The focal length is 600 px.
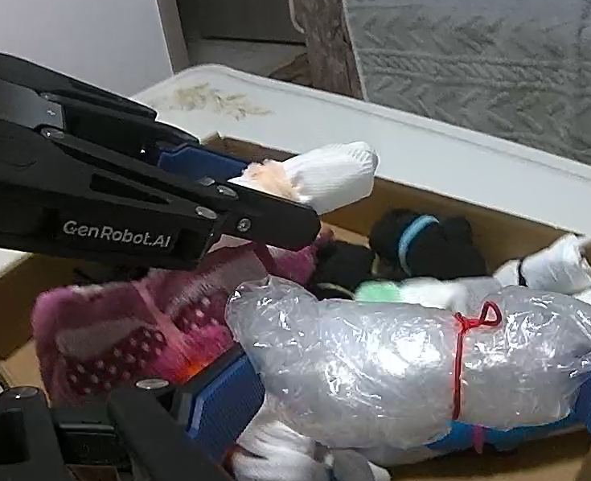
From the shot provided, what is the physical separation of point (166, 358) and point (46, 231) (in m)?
0.124

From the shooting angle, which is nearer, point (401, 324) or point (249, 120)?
point (401, 324)

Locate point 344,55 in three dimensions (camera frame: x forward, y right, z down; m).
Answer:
(1.445, 0.113, -0.459)

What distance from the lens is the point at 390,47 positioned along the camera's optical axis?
128.1cm

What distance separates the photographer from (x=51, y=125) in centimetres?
17.9

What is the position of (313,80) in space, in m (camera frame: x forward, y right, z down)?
(1.607, 0.043, -0.435)

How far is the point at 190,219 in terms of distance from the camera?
0.532 feet

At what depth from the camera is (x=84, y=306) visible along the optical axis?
26.0cm

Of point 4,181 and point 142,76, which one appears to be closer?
point 4,181

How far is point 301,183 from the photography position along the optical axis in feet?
0.761

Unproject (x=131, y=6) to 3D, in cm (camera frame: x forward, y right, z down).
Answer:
(158.4, -49.2, -65.4)

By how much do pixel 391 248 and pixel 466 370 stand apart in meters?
0.195

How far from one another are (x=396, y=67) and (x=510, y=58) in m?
0.303

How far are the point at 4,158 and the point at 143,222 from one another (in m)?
0.042

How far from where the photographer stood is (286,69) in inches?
83.98

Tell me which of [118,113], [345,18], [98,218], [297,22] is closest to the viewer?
[98,218]

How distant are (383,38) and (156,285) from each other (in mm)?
1146

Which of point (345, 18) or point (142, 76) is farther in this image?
point (142, 76)

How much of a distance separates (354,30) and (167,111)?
0.831 meters

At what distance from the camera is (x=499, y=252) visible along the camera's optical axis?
0.302m

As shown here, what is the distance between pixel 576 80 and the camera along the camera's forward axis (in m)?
0.967

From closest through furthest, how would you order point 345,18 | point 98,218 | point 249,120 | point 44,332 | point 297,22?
point 98,218 → point 44,332 → point 249,120 → point 345,18 → point 297,22

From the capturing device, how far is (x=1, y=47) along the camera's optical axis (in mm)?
1380
